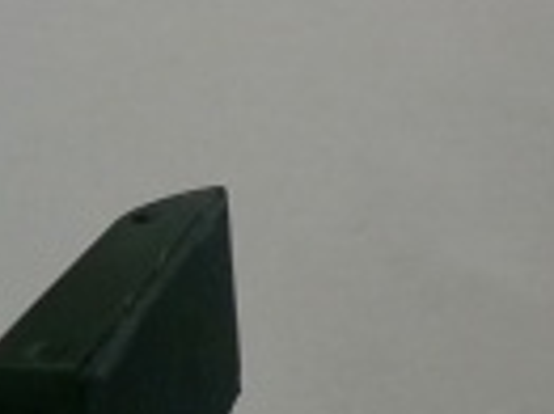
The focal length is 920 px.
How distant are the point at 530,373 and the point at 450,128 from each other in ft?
0.192

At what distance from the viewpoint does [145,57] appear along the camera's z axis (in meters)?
0.237

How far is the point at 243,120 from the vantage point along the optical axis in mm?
215

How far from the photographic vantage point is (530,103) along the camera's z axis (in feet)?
0.631

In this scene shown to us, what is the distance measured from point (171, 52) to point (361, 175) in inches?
2.56

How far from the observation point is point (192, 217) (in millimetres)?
95

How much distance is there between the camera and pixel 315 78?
0.215 metres

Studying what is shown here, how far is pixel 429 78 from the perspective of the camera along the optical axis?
0.671 feet

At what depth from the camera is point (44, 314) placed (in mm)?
80

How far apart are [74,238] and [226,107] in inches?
1.75

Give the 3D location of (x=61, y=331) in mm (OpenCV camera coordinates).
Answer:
(-16, 10, 76)

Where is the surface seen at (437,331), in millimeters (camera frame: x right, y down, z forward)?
(31, 24, 173)

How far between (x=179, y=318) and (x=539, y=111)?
126mm

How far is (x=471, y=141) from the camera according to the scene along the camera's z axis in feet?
0.630

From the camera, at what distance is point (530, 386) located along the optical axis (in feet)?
0.529

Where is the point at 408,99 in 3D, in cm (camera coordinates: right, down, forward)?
(3.0, -2.4, 20.4)
